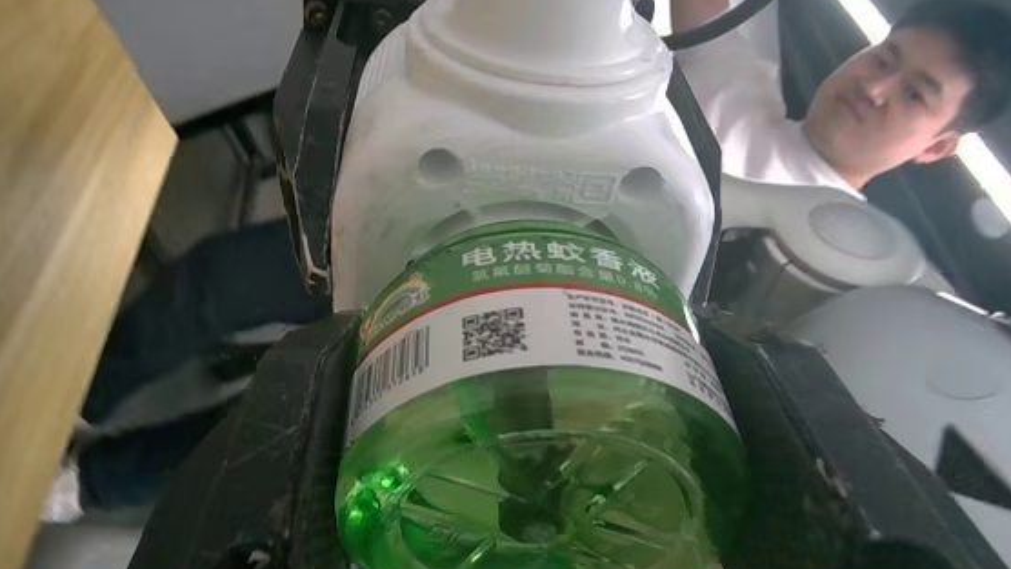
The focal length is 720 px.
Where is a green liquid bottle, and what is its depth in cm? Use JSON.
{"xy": [546, 468], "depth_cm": 6.9}
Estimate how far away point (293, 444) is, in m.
0.065
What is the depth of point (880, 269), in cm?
27.7
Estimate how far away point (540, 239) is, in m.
0.077
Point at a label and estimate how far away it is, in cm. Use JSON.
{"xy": [515, 299], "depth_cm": 7.1}
